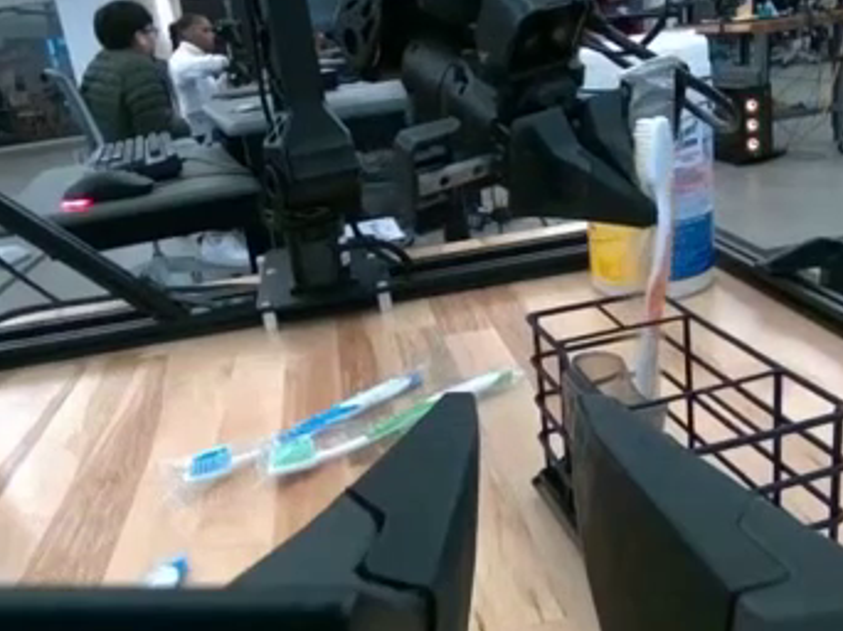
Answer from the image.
How far in front of the end effector tip, along its axis, is the toothbrush at (656,188)?
About 27.4 centimetres.
In which direction and by how much should the end effector translate sideways to align with the toothbrush at (656,188)?
Best guess: 8.6 centimetres right.
